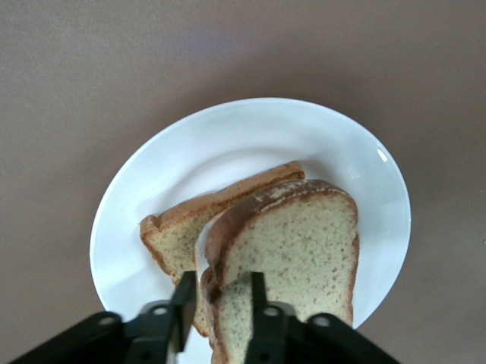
The plate near x=228, y=145: lateral and vertical shift needed to align the TCP?
0.00 metres right / 0.08 metres up.
How much further along its pointing direction must the tool tip go to reach the level of the plate near x=228, y=145?
0.03 metres.
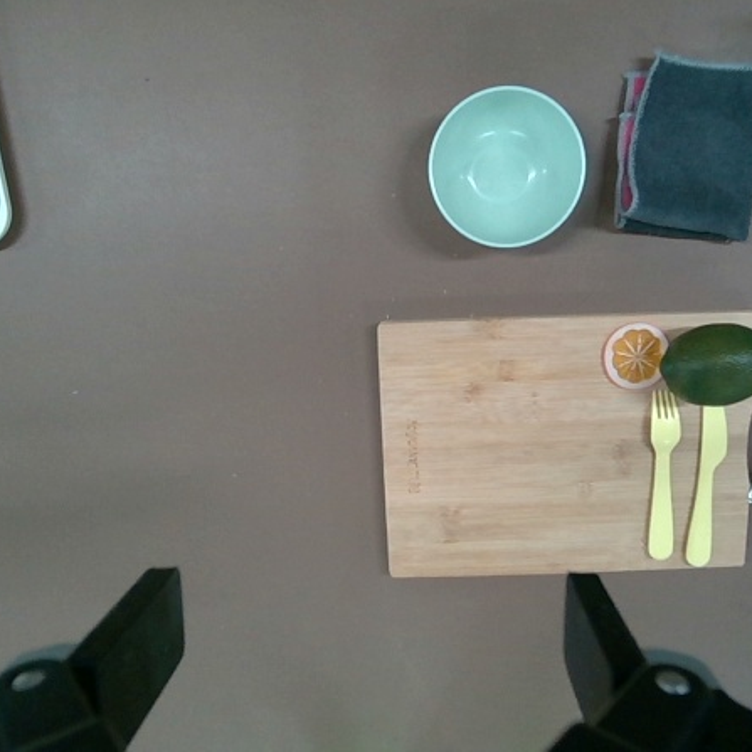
How much further along its pointing direction must the tool tip go to reach the level of the cutting board near x=522, y=451?
0.41 metres.
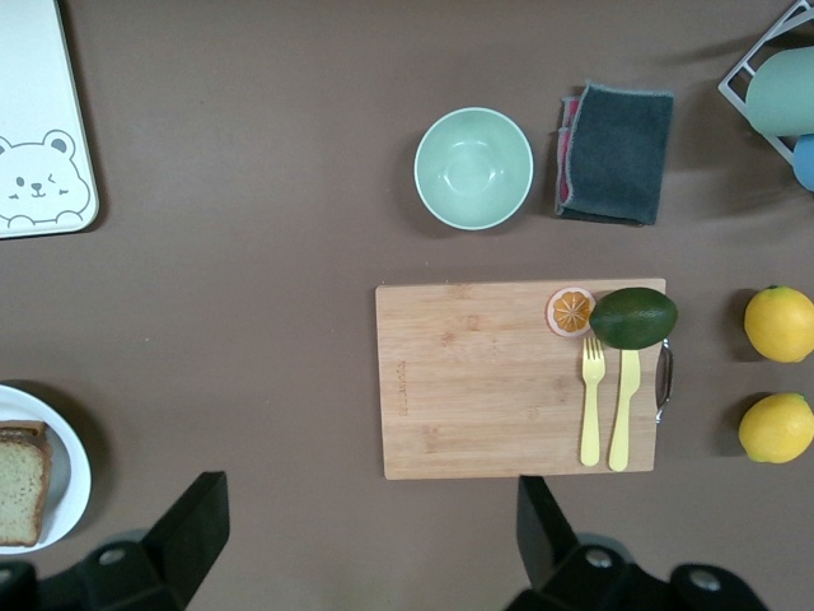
How much further along its pointing direction must the tool tip go to reach the level of the cutting board near x=490, y=374?
0.41 metres.
